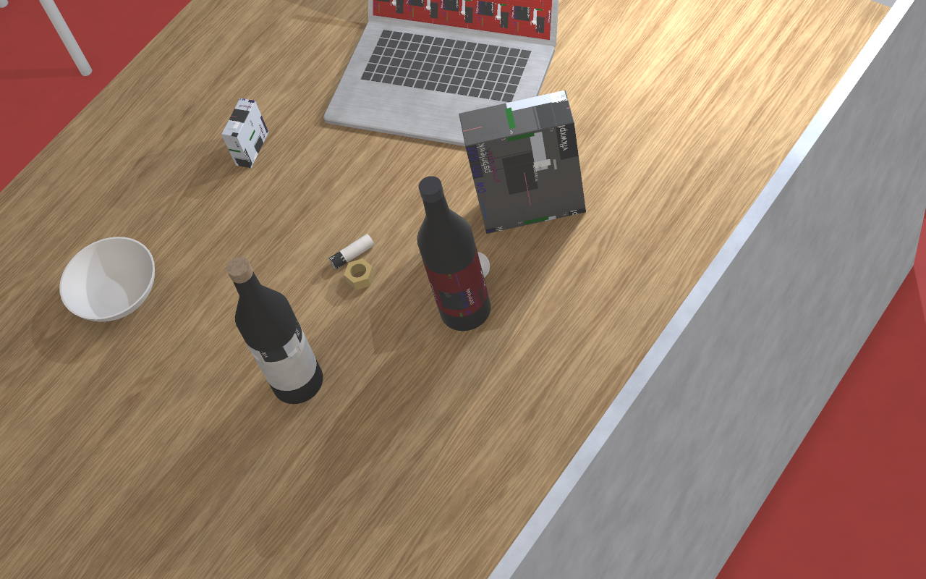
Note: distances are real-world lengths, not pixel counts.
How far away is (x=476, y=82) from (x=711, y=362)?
0.696m

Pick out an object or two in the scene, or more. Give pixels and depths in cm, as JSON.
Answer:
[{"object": "battery", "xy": [351, 251], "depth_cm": 207.9}, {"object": "bowl", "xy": [108, 279], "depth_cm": 214.0}]

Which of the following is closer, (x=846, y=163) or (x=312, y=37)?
(x=846, y=163)

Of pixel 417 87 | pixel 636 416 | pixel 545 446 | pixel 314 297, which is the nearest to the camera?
pixel 636 416

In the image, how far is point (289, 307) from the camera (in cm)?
183.6

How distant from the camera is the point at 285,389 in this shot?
1936 millimetres

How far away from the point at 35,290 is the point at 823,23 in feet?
4.335

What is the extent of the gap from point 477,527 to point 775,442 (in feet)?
2.420

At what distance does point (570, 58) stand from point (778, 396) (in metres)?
0.643

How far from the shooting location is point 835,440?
8.333ft

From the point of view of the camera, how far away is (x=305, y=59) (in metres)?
2.337

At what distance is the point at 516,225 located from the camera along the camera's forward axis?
6.809 ft

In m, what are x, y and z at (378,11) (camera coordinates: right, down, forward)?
(-0.143, -0.471, 2.334)

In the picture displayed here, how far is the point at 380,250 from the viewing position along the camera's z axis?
209.7 centimetres

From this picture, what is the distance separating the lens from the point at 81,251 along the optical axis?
2122 millimetres

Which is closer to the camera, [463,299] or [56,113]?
[463,299]

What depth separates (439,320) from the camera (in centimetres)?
201.1

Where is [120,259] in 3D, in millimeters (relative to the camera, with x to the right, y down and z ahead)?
(-534, -47, 2143)
